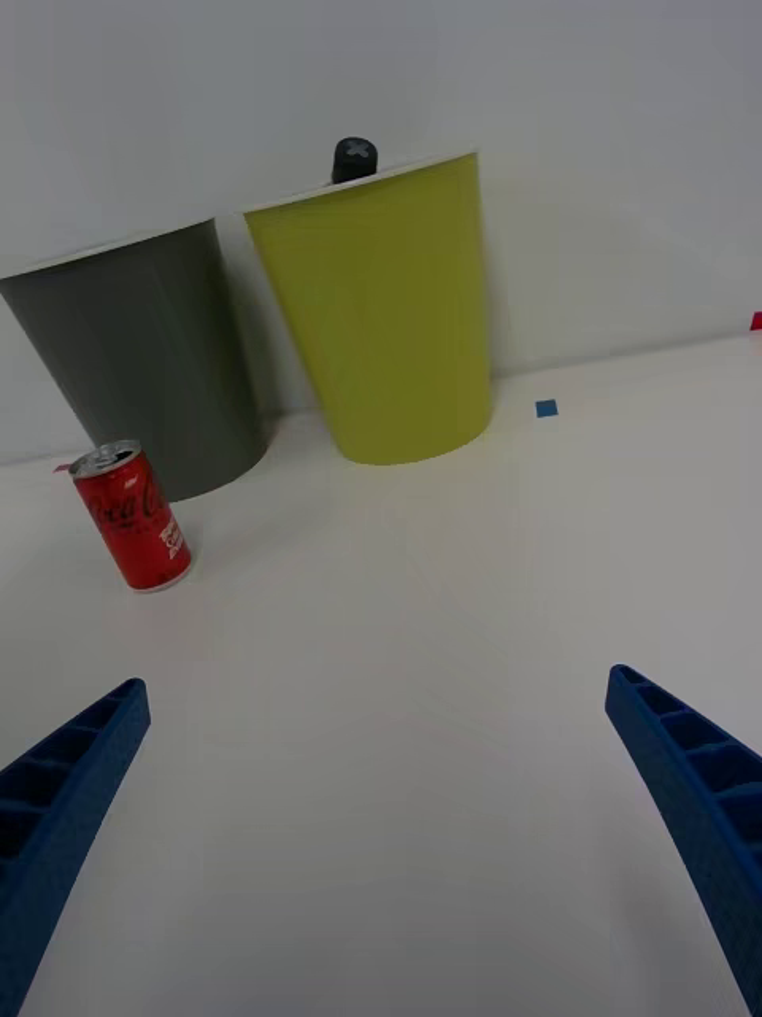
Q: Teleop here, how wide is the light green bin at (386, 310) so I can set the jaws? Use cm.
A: approximately 17 cm
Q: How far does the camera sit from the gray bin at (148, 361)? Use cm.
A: approximately 53 cm
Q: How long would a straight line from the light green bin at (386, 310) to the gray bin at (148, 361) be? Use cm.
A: approximately 21 cm
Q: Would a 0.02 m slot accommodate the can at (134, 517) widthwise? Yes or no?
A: no
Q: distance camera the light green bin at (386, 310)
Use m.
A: approximately 0.48 m
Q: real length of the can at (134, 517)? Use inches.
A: approximately 4 in
